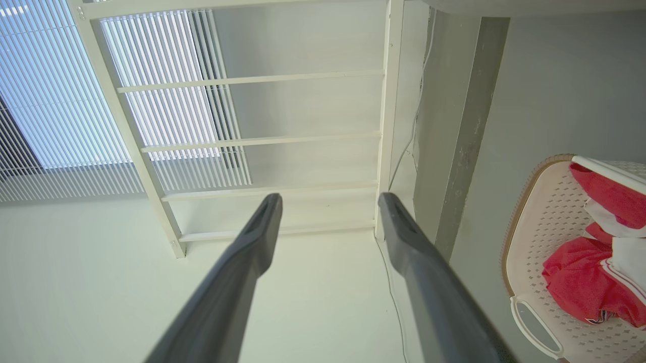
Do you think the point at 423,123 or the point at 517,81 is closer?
the point at 517,81

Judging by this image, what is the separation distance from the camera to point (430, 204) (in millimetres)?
905

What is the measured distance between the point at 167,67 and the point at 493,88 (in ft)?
3.16

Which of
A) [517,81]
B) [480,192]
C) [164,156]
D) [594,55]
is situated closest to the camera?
[594,55]

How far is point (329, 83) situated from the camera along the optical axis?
0.96m

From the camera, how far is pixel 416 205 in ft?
3.43

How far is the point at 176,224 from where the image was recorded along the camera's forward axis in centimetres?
100.4

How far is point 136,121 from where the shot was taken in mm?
826

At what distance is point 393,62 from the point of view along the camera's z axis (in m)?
0.70

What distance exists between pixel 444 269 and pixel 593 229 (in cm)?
48.8

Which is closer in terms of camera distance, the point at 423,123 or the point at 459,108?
the point at 459,108

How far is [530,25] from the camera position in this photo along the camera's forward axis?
0.49 m

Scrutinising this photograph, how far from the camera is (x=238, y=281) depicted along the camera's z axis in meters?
0.07

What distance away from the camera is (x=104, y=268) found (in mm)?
1035

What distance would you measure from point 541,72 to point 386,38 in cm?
38.4

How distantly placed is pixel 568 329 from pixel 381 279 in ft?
2.19

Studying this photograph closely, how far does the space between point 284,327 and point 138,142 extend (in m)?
0.85

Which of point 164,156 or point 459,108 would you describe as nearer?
point 459,108

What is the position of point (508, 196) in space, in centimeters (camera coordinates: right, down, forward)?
(46.4, 3.6, 60.7)

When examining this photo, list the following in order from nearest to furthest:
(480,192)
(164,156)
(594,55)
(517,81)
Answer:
(594,55), (517,81), (480,192), (164,156)

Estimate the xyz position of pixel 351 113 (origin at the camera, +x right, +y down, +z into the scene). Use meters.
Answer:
(0.119, -0.283, 1.023)

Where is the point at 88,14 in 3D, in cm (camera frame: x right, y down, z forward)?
(-63.1, -45.3, 62.4)

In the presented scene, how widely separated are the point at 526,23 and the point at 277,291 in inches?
43.27
